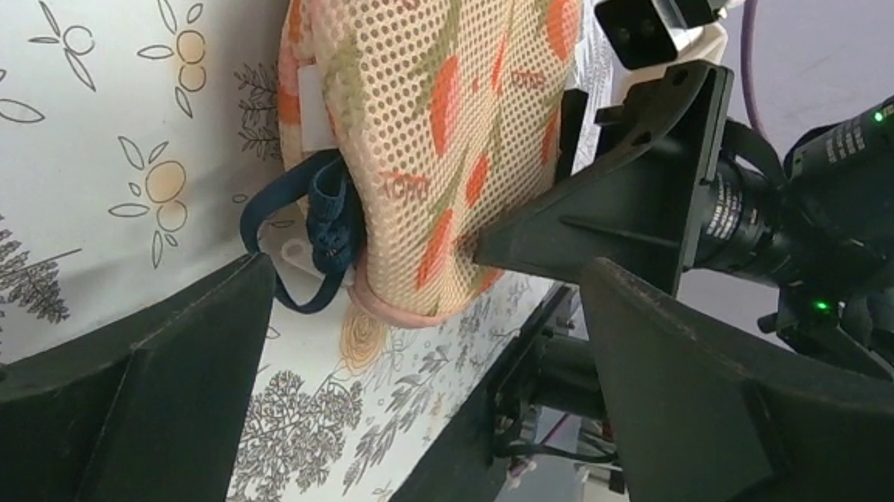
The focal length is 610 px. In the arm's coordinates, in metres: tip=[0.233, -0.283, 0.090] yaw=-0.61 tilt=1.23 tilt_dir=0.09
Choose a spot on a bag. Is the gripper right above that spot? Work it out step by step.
Bag: at (431, 24)
Spot straight below the gripper: (244, 240)
Gap right in the picture ≈ 0.032 m
Gap up in the picture ≈ 0.061 m
Picture right, in the arm's axes = (cos(yaw), sin(yaw)) = (cos(-0.61), sin(-0.61)) = (0.820, -0.573)
Picture up, in the arm's axes = (-sin(yaw), cos(yaw)) = (0.573, 0.820)
Move = gap right × picture right + gap up × picture up = 0.032 × (0.820, -0.573) + 0.061 × (0.573, 0.820) = (0.061, 0.032) m
Goal = tip + move = (0.233, -0.283) + (0.061, 0.032) = (0.294, -0.251) m
Distance to move = √(0.061² + 0.032²) = 0.069 m
Lined up (within 0.02 m)? 0.069 ≥ 0.02, so no
